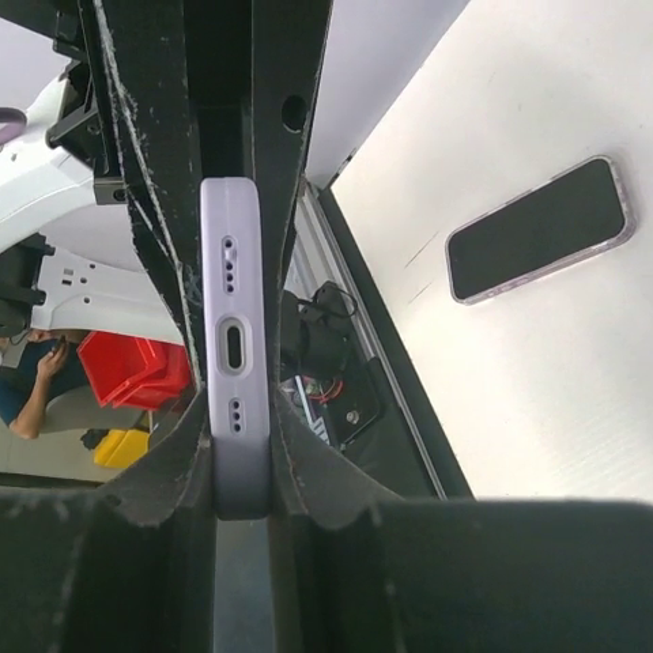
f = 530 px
physical length of the phone @ 572,218: 14.9 cm
estimated depth of the phone @ 572,218: 40.3 cm
